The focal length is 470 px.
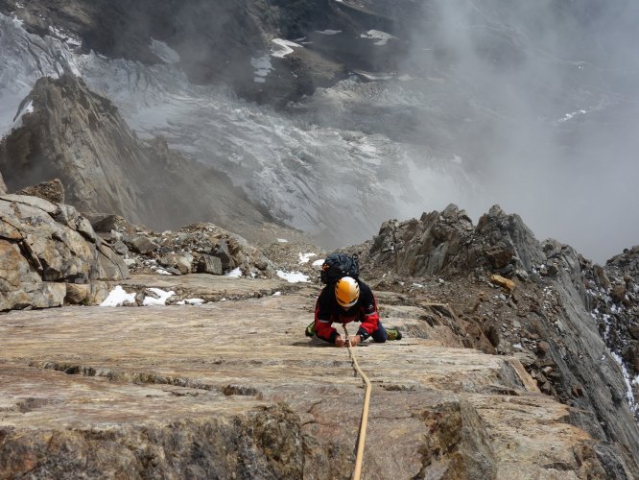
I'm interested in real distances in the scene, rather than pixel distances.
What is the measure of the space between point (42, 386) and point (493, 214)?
743 inches

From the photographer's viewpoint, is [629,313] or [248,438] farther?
[629,313]

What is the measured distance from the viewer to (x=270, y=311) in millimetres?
10719

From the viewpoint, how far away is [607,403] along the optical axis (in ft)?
46.3

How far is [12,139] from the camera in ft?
131

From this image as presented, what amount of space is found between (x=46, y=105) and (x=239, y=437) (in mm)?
47341

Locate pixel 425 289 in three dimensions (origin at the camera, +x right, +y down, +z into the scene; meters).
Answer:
(3.87, 1.80, 17.19)

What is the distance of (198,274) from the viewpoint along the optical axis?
16.7 m

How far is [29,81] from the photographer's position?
61.7 meters

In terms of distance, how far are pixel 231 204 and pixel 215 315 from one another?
53.4 meters

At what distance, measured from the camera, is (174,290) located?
12.9 m

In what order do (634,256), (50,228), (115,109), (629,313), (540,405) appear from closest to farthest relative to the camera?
(540,405) → (50,228) → (629,313) → (634,256) → (115,109)

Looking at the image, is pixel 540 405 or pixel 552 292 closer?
pixel 540 405

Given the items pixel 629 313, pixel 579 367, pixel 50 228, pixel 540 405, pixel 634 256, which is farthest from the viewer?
pixel 634 256

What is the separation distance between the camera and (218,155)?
71062mm

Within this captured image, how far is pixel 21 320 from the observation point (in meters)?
8.60

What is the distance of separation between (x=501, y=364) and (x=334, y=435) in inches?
134

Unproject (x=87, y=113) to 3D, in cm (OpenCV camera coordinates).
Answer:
(-2318, -1262, 4712)

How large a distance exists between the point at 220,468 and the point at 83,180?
44702 mm

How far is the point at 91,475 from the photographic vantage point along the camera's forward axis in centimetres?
218

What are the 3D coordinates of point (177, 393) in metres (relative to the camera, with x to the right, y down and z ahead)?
(-1.02, 1.11, 3.41)

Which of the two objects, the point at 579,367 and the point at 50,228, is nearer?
the point at 50,228

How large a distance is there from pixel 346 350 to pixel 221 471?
383 cm
